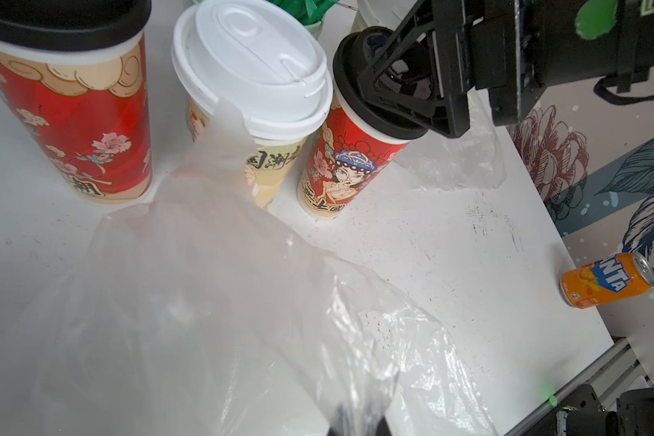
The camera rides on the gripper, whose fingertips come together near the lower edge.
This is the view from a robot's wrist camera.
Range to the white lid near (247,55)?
Its depth is about 15.2 cm.

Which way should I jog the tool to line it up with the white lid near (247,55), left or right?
Left.

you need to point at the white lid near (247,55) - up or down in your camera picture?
It's up.

